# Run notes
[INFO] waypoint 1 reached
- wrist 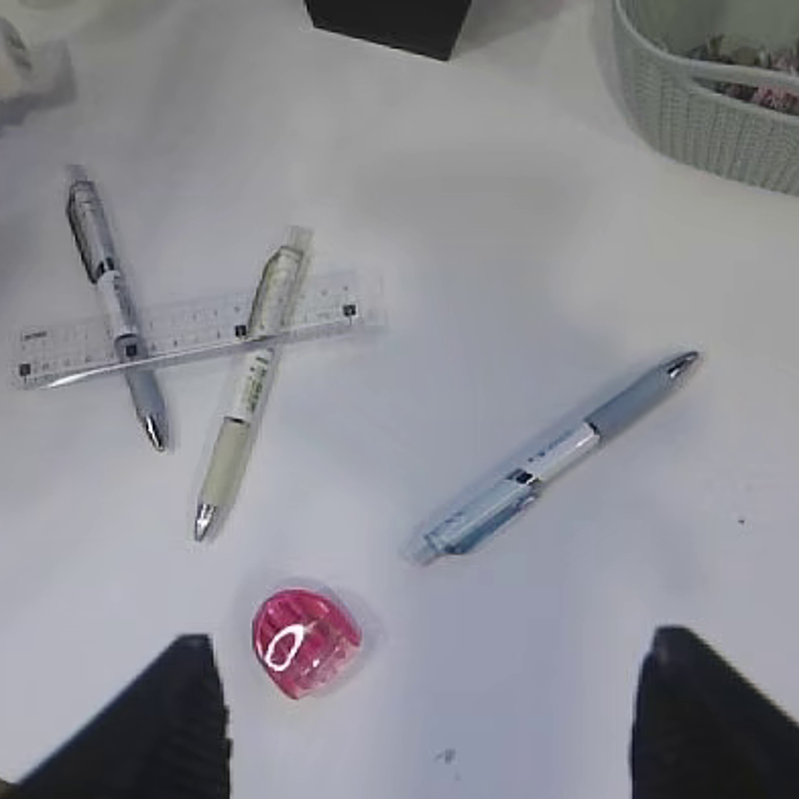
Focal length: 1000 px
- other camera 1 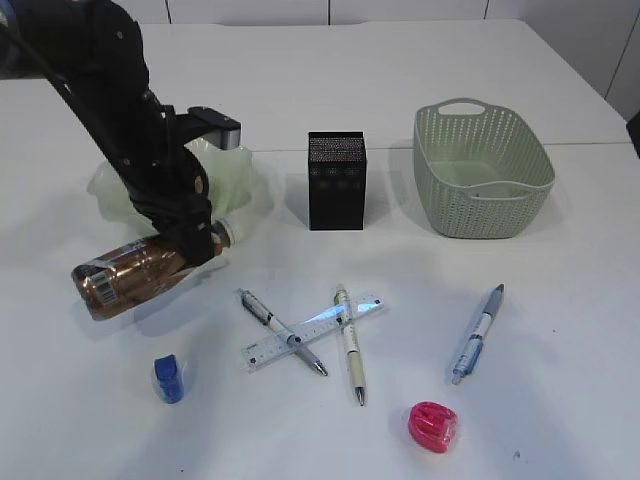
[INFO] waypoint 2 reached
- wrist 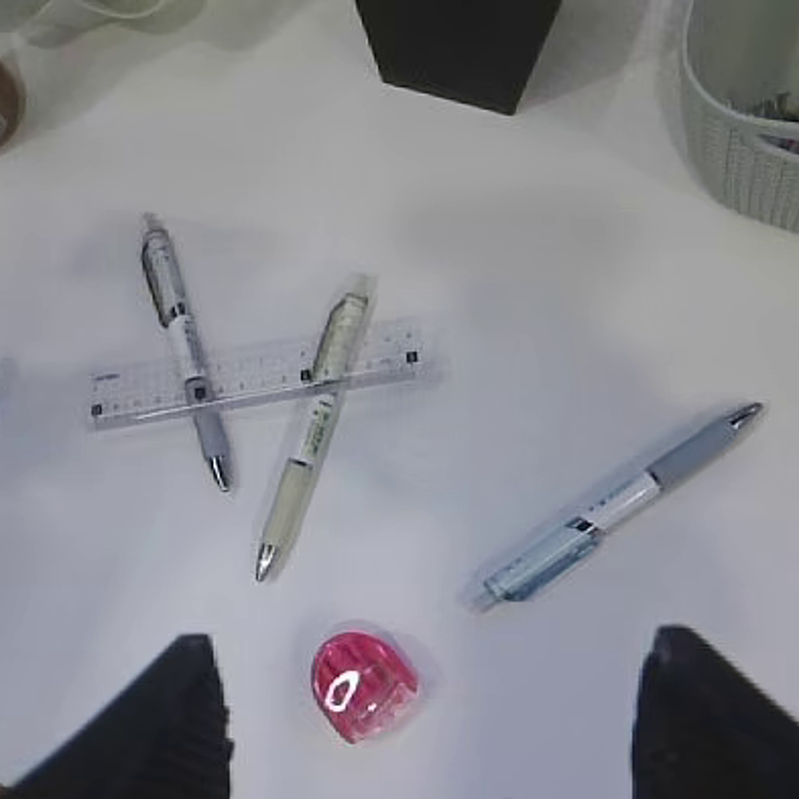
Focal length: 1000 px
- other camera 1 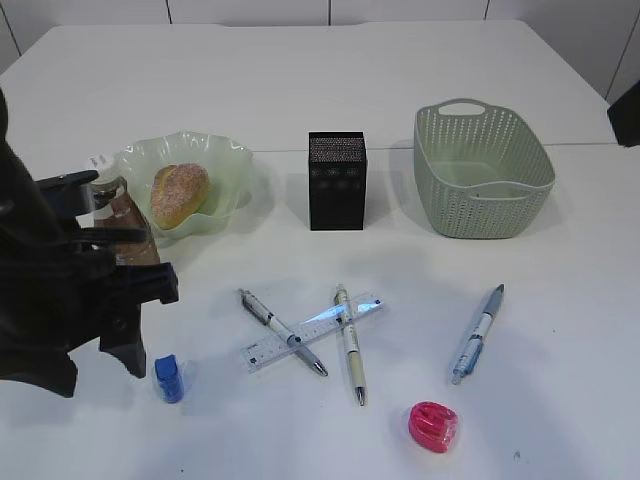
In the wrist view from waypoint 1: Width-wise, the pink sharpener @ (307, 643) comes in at 4.0 cm.
